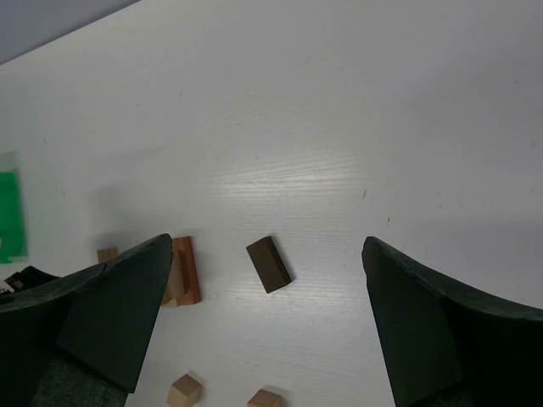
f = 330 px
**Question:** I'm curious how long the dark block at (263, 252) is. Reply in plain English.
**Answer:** around 2.3 inches

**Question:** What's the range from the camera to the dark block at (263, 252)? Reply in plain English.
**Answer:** About 15.1 inches.

